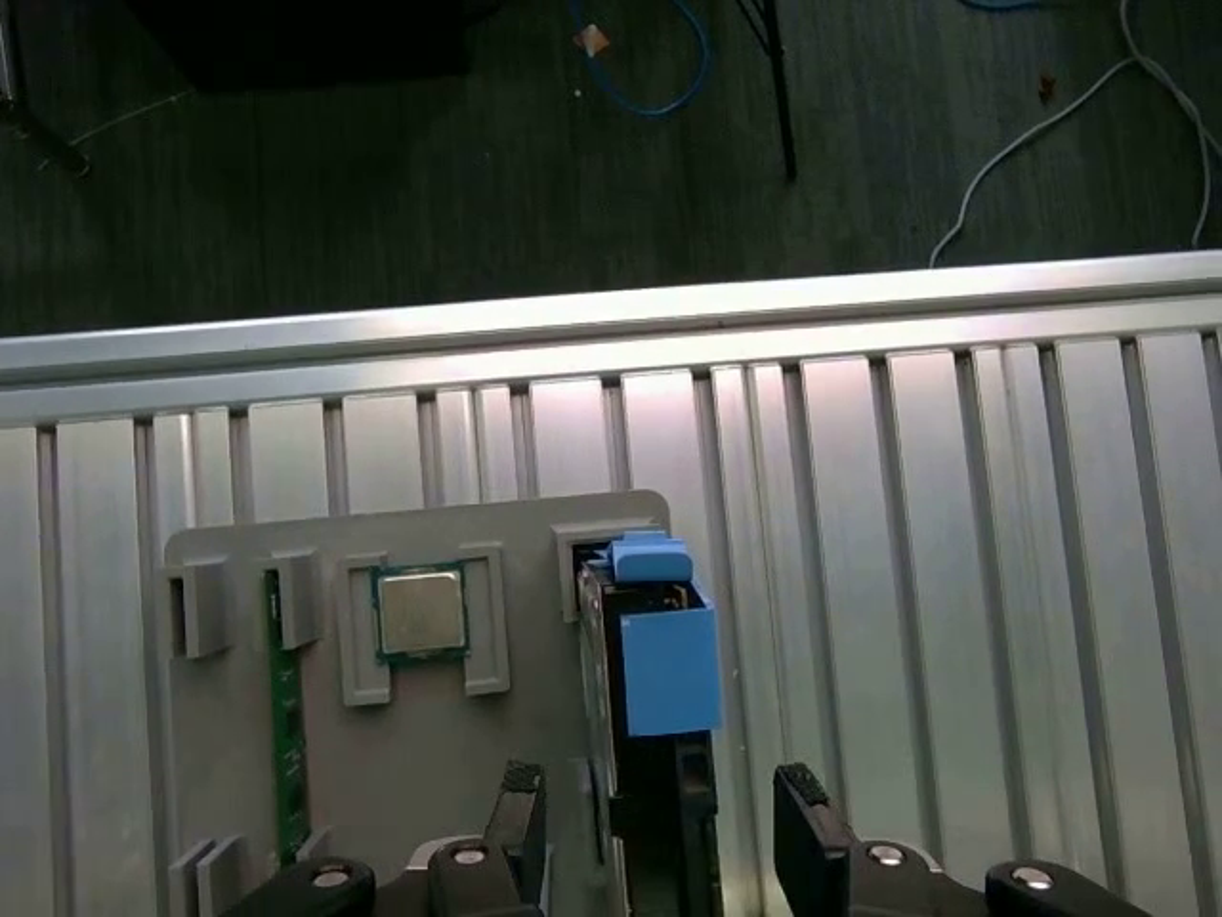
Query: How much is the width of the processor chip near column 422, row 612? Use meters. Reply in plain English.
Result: Width-wise, the processor chip near column 422, row 612 comes in at 0.033 m.
